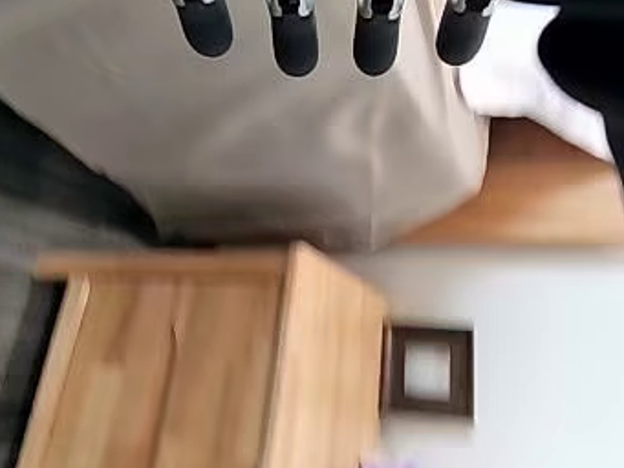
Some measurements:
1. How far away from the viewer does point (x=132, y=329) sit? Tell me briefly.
Relative to the camera, point (x=132, y=329) sits at a depth of 707 mm.
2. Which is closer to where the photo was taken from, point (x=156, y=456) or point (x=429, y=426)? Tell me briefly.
Between point (x=156, y=456) and point (x=429, y=426), the lens is nearest to point (x=156, y=456).
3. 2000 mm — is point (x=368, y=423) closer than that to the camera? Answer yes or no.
Yes
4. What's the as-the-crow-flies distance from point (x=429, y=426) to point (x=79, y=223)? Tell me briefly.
The real-world distance between point (x=429, y=426) and point (x=79, y=223) is approximately 582 mm.
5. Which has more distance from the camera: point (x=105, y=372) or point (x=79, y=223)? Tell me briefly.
Of point (x=79, y=223) and point (x=105, y=372), the one with the larger depth is point (x=79, y=223).
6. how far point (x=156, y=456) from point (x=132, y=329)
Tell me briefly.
The distance of point (x=156, y=456) from point (x=132, y=329) is about 144 mm.
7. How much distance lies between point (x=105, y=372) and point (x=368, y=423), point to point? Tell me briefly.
The real-world distance between point (x=105, y=372) and point (x=368, y=423) is approximately 356 mm.
